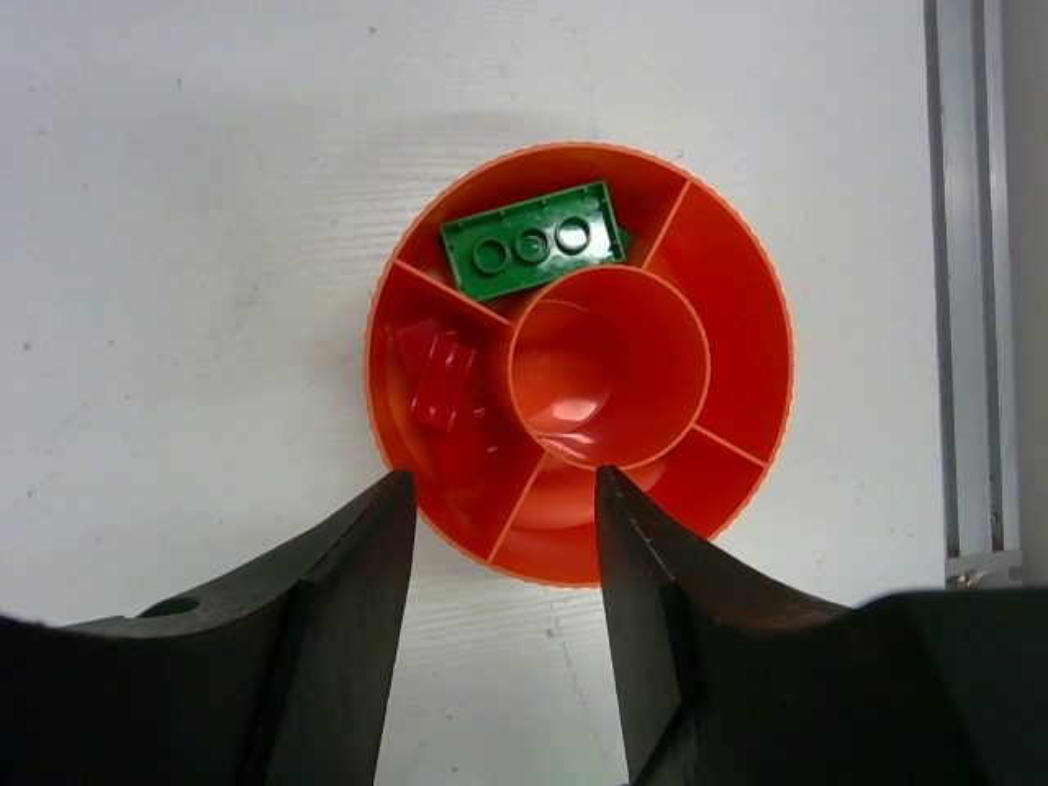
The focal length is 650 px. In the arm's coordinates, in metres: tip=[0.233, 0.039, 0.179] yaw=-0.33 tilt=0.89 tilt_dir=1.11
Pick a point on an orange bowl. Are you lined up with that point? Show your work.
Orange bowl: pixel (645, 364)
Going straight down, the gripper lands at: (475, 451)
Offset right in the image ≈ 0.064 m
Offset up in the image ≈ 0.032 m
Image right, in the arm's axes = (cos(yaw), sin(yaw)) = (cos(-0.33), sin(-0.33)) = (0.946, -0.324)
Image up, in the arm's axes = (-sin(yaw), cos(yaw)) = (0.324, 0.946)
Move = offset right · image right + offset up · image up = 0.064 · (0.946, -0.324) + 0.032 · (0.324, 0.946) = (0.071, 0.010) m
Target = tip + move = (0.233, 0.039) + (0.071, 0.010) = (0.304, 0.049) m
Length of the move = √(0.071² + 0.010²) = 0.072 m
Lined up (within 0.02 m)? 0.072 ≥ 0.02, so no
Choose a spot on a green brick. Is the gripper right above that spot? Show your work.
Green brick: pixel (518, 246)
Going straight down, the gripper lands at: (475, 451)
Offset right in the image ≈ 0.016 m
Offset up in the image ≈ 0.076 m
Image right, in the arm's axes = (cos(yaw), sin(yaw)) = (cos(-0.33), sin(-0.33)) = (0.946, -0.324)
Image up, in the arm's axes = (-sin(yaw), cos(yaw)) = (0.324, 0.946)
Move = offset right · image right + offset up · image up = 0.016 · (0.946, -0.324) + 0.076 · (0.324, 0.946) = (0.040, 0.067) m
Target = tip + move = (0.233, 0.039) + (0.040, 0.067) = (0.273, 0.106) m
Length of the move = √(0.040² + 0.067²) = 0.078 m
Lined up (within 0.02 m)? 0.078 ≥ 0.02, so no
